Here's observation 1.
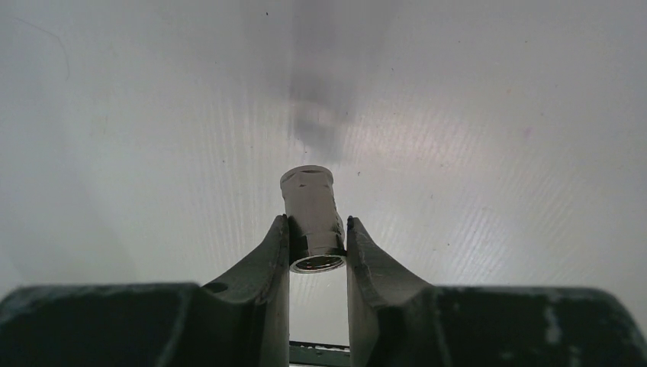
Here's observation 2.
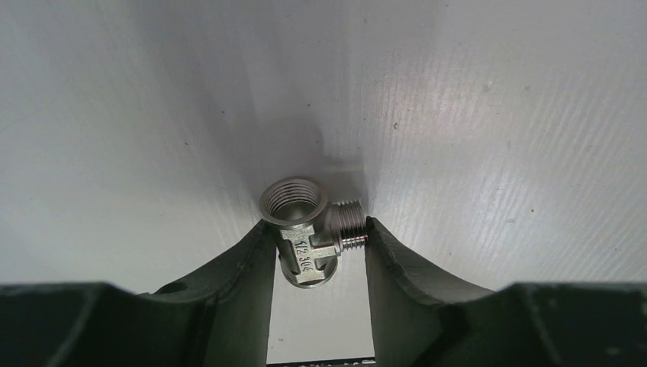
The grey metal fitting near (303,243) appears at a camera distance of 5.0 in.
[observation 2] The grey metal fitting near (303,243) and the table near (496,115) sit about 3.4 in from each other.
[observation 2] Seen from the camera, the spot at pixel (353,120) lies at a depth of 4.7 in.
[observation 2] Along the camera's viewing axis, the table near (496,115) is 4.8 in out.
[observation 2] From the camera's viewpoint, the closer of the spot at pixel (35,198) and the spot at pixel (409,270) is the spot at pixel (409,270).
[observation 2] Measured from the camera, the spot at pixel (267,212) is 5.1 in away.
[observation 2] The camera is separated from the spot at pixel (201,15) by 3.7 in.
